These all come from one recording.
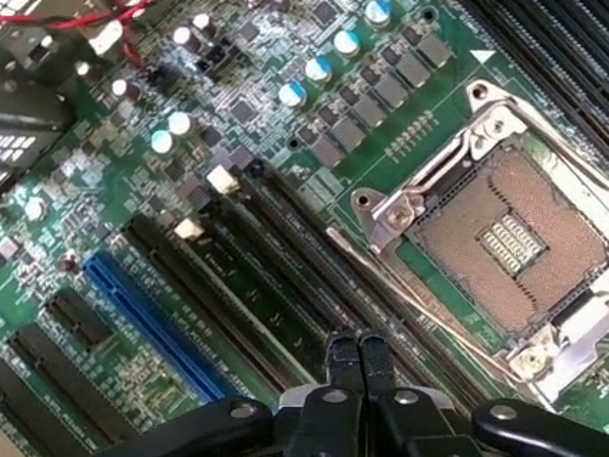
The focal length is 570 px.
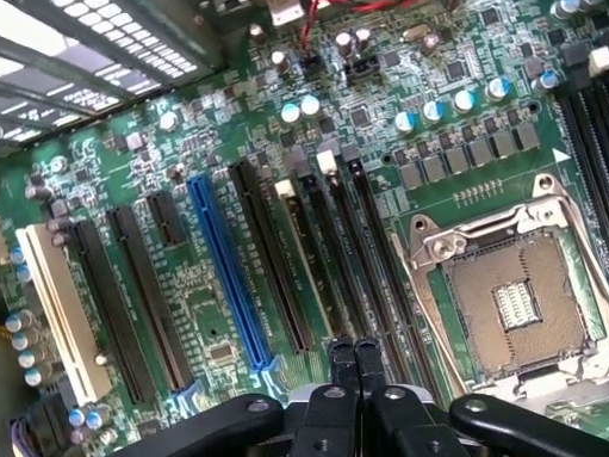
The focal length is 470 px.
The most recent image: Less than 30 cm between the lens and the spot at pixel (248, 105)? yep
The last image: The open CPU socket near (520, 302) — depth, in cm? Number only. 20.4
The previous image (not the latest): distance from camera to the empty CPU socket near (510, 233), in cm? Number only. 20.0
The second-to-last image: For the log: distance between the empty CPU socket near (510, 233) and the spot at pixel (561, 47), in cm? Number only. 6.7
